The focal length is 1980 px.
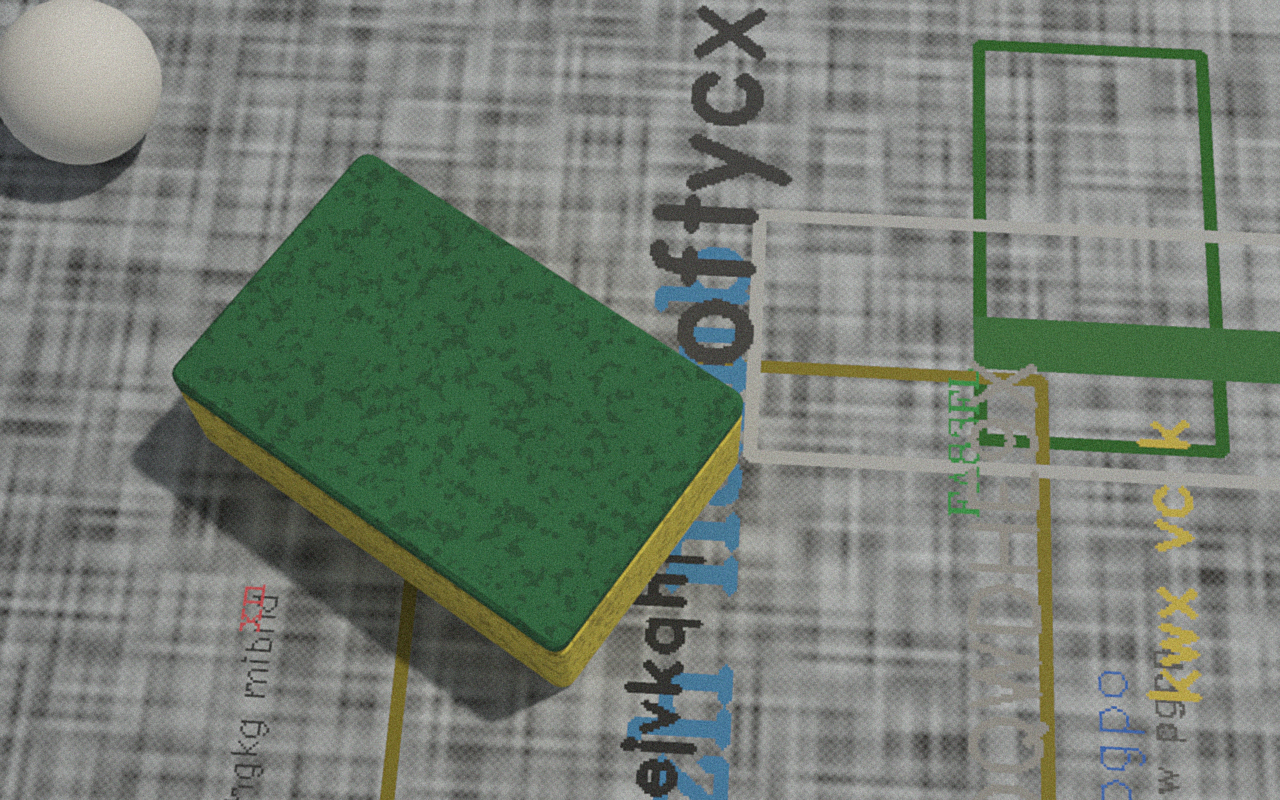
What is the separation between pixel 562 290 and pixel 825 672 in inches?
4.06

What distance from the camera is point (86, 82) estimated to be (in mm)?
462

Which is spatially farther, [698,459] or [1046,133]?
[1046,133]

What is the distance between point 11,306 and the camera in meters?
0.479

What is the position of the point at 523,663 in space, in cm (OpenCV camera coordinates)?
(-2.6, 5.9, 44.2)

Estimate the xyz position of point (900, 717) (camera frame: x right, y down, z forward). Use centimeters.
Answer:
(5.8, 7.0, 43.8)

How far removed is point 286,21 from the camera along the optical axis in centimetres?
50.9

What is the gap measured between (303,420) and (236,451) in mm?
33

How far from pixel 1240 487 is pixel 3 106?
11.91 inches

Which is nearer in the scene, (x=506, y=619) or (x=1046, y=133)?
(x=506, y=619)

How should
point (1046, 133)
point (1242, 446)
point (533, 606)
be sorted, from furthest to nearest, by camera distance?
point (1046, 133), point (1242, 446), point (533, 606)

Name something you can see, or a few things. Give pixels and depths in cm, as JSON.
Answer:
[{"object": "sponge", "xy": [464, 415], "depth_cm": 42.7}]

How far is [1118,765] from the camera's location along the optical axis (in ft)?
1.422

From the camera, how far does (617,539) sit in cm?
41.6

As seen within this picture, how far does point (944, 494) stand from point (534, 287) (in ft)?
0.349

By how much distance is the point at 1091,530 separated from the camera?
454mm

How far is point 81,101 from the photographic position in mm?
462

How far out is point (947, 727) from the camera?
43.7cm
